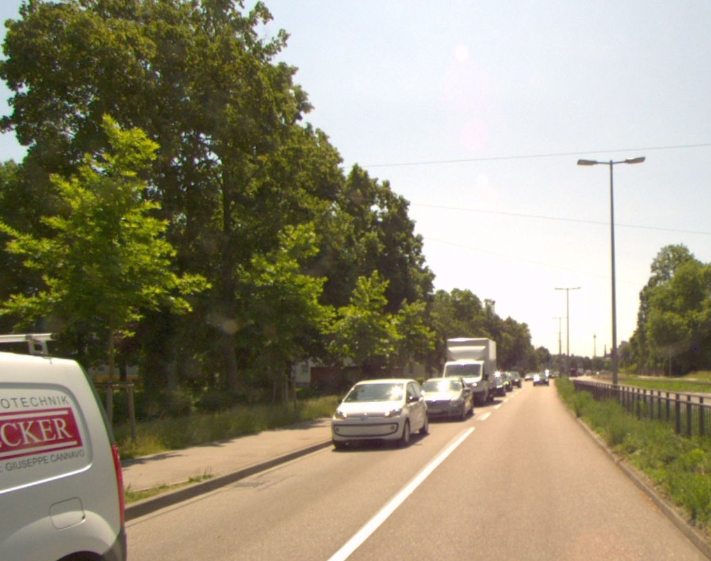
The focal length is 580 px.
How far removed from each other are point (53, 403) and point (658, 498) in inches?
227

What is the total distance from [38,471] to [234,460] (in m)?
8.51

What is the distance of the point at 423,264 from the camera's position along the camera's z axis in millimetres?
52257

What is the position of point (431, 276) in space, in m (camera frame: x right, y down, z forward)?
(7.03, -0.43, 51.48)

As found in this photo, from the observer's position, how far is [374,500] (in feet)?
25.6

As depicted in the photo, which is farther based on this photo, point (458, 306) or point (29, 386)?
point (458, 306)

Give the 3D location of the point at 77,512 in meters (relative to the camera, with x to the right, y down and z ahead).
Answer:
(-1.45, 1.30, 3.56)

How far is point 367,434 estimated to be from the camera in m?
12.2

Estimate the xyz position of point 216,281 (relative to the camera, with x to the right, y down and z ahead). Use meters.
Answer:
(-5.20, 0.21, 26.64)

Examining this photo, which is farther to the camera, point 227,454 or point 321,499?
point 227,454

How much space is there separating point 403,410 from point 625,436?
4.95 meters

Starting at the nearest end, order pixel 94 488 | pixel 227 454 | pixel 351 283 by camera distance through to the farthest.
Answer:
pixel 94 488 < pixel 227 454 < pixel 351 283

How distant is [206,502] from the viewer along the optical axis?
8644mm

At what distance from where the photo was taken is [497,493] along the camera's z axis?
293 inches

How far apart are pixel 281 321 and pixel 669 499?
49.8 feet

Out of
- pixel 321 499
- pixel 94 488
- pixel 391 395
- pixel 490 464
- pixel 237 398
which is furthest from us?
pixel 237 398

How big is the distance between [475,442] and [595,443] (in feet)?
10.1

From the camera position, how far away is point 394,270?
4598cm

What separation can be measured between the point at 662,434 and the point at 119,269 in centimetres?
1022

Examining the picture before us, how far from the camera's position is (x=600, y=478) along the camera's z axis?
7810 millimetres

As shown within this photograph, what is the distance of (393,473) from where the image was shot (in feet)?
31.7

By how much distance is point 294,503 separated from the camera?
802 centimetres

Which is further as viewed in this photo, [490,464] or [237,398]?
[237,398]
